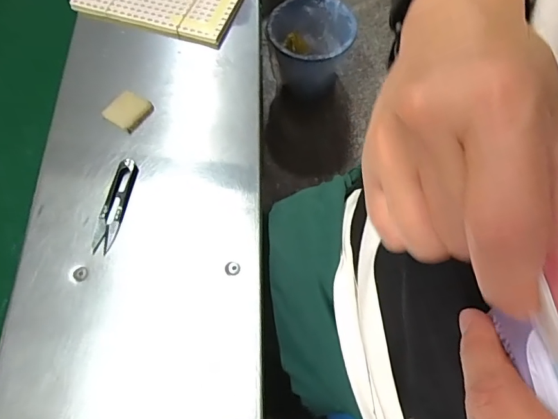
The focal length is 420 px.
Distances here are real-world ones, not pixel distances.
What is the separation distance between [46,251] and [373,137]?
0.383m

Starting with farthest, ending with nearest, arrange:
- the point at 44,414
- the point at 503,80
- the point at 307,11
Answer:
the point at 307,11 > the point at 44,414 > the point at 503,80

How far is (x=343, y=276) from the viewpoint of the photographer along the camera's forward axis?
0.304 metres

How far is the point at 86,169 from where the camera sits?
448mm

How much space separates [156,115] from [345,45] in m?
0.843

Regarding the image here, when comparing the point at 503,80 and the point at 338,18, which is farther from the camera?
the point at 338,18

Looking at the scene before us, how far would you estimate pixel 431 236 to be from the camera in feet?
0.478

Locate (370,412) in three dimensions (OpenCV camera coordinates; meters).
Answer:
(0.057, 0.125, 0.257)

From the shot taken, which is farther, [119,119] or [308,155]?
[308,155]

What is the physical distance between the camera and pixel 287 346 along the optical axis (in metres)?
0.402

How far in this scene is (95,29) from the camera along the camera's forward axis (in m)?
0.527

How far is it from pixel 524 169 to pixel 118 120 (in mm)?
449

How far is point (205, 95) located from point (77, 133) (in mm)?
151

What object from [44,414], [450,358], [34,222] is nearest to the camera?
[450,358]

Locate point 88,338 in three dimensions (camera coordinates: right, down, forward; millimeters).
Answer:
(-175, 119, 381)

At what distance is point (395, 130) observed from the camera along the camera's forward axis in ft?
0.452

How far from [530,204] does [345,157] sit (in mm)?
1212

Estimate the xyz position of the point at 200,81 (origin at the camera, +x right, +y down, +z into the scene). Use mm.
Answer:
(-94, -153, 497)

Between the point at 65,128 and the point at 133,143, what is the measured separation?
0.274 ft

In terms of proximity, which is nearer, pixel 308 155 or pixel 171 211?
pixel 171 211

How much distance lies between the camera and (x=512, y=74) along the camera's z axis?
0.383 feet

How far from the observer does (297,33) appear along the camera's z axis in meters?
1.242

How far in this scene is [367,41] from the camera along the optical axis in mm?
1479
